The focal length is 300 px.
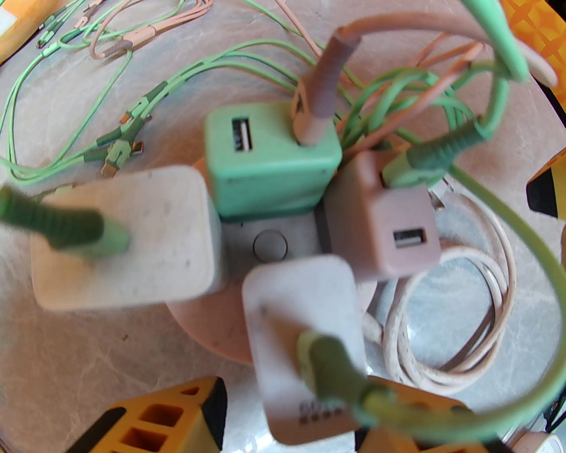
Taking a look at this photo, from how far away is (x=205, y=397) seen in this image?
0.234 feet

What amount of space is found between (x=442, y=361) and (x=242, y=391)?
0.123 meters

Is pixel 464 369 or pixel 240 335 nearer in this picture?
pixel 240 335

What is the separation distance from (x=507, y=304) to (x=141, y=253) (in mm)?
211

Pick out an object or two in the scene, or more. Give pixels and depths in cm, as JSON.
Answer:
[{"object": "socket", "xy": [269, 245], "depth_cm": 12.4}]

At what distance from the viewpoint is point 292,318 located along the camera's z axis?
7.7 cm

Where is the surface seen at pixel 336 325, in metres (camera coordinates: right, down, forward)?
(0.015, 0.024, 0.078)

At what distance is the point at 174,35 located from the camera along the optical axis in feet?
0.559

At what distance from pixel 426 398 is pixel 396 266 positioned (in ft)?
0.149

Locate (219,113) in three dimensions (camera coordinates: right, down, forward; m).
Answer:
(-0.020, -0.041, 0.091)

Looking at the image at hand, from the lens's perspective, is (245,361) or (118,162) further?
(118,162)

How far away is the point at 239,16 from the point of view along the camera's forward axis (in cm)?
18.1

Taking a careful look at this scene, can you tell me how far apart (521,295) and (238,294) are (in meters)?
0.218

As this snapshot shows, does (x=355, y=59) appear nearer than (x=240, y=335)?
No

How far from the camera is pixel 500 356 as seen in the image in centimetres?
15.9

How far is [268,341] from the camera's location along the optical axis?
7.5 centimetres

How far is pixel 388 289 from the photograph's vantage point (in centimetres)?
15.5

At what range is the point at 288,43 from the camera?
0.179 metres
